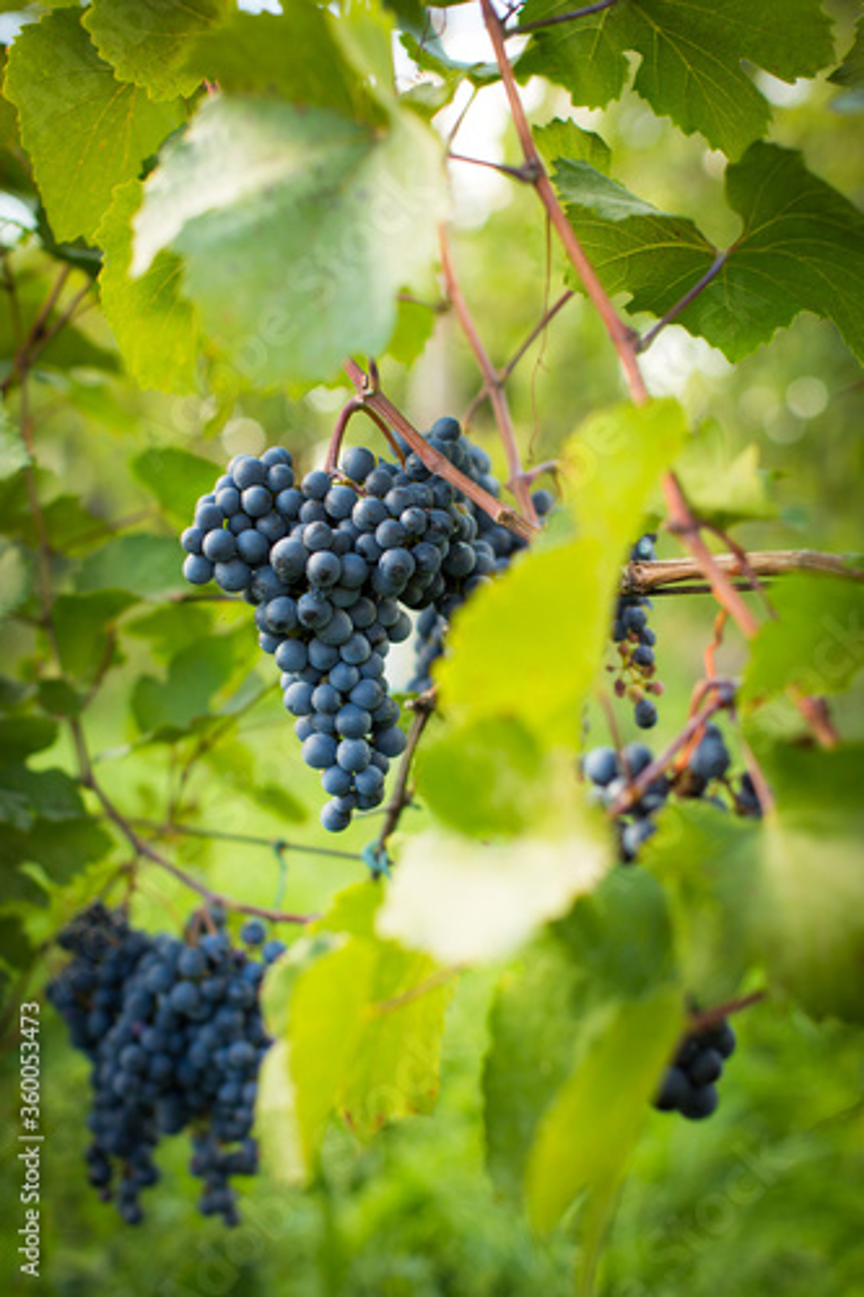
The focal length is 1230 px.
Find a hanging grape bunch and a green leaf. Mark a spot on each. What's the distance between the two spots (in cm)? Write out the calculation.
Hanging grape bunch: pixel (348, 590), depth ≈ 51.8 cm
Green leaf: pixel (561, 584), depth ≈ 33.2 cm
Gap across the image ≈ 7.0 cm
Depth gap = 51.8 - 33.2 = 18.6 cm
Total distance = sqrt(gap across the image^2 + depth gap^2) = sqrt(7.0^2 + 18.6^2) = 19.9 cm
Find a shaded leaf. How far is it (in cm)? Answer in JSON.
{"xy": [294, 229], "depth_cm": 38.8}
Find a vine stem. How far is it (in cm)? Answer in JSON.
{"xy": [489, 382], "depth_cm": 55.4}
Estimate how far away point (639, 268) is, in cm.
58.5
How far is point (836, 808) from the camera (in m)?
0.35
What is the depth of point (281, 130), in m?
0.39
